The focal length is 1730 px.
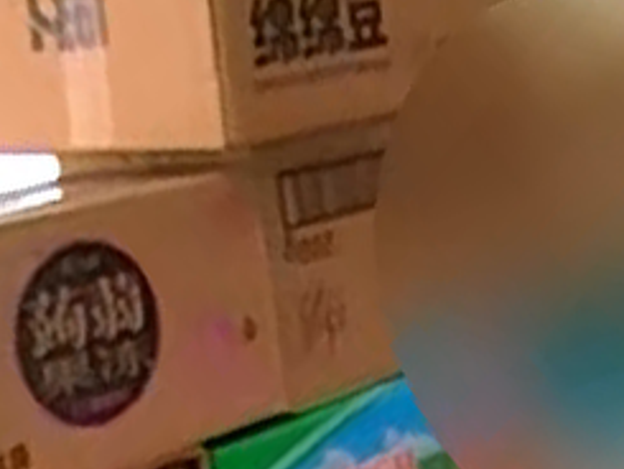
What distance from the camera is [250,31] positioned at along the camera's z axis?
1.13 m

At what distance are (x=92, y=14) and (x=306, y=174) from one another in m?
0.19

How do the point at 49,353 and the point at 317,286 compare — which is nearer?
the point at 49,353

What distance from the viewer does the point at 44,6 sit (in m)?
1.22

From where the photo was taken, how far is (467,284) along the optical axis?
1.47 m

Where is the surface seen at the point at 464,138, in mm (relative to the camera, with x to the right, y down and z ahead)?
(124, -77, 1403)

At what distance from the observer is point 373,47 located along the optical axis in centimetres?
122.5

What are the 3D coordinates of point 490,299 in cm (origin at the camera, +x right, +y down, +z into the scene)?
(15.4, 5.6, 149.7)

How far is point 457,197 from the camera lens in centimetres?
144.1

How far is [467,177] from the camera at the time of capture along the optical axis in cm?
145.3

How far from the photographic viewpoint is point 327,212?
3.944 feet

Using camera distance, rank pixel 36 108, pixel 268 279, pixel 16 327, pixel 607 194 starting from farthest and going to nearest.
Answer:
pixel 607 194 > pixel 36 108 > pixel 268 279 > pixel 16 327

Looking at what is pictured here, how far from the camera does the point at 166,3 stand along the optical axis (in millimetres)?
1125

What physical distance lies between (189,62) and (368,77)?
15.4 centimetres

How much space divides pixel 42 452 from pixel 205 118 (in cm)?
25.6

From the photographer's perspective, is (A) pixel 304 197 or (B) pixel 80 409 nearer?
(B) pixel 80 409

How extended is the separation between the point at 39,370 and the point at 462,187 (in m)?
0.53

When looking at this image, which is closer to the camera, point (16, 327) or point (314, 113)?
point (16, 327)

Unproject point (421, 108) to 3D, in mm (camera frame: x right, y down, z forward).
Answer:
(86, -99, 1364)

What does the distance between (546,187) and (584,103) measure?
0.08 m

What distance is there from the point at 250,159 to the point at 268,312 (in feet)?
0.35

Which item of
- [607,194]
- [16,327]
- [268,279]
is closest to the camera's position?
[16,327]

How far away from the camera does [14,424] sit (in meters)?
1.00
